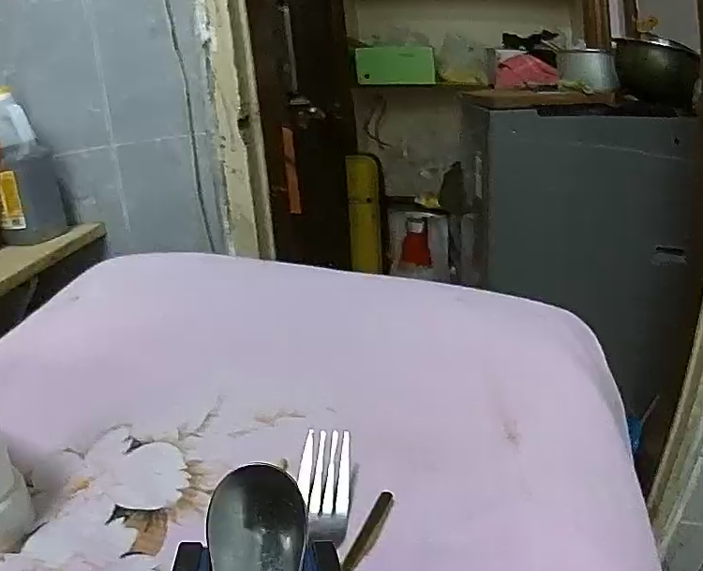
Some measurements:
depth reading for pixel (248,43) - 76.6 cm
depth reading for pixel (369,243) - 180.7 cm
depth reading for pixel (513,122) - 102.0 cm
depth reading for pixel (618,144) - 100.8 cm
